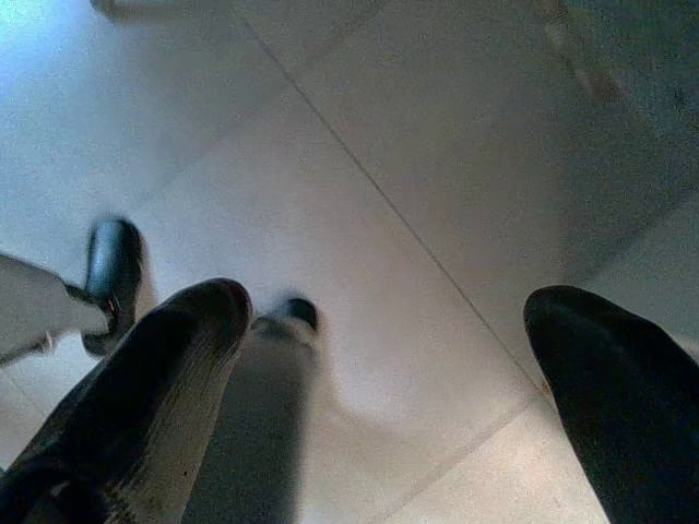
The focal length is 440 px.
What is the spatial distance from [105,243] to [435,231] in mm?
436

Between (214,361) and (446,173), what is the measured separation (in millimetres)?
552

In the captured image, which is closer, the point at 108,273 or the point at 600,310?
the point at 600,310

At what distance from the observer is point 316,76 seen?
0.563 metres

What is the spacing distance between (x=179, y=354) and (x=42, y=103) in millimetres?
649

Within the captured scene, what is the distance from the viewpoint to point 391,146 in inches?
22.75

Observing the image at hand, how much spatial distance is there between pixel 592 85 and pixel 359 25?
12.78 inches

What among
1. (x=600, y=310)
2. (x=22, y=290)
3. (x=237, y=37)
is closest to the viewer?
(x=600, y=310)

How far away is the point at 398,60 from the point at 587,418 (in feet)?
1.866

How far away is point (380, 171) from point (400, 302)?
0.179m

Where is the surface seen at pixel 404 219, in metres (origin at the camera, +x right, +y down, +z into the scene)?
(0.078, -0.055, 0.592)

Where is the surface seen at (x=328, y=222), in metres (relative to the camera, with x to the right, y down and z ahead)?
(-0.025, -0.052, 0.589)

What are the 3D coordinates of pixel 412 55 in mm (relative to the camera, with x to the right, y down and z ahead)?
(85, -267, 566)

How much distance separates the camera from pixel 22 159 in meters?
0.566

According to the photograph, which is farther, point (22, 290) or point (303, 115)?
point (303, 115)

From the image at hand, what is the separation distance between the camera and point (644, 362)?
0.063 metres

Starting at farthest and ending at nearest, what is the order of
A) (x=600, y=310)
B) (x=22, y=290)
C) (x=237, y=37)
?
(x=237, y=37) > (x=22, y=290) > (x=600, y=310)

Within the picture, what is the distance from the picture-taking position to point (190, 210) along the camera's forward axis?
582 millimetres

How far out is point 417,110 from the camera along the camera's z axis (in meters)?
0.574

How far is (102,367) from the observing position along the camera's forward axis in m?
0.061

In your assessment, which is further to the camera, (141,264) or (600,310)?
(141,264)

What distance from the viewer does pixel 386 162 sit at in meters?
0.581

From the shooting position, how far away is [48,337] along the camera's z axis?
429 mm
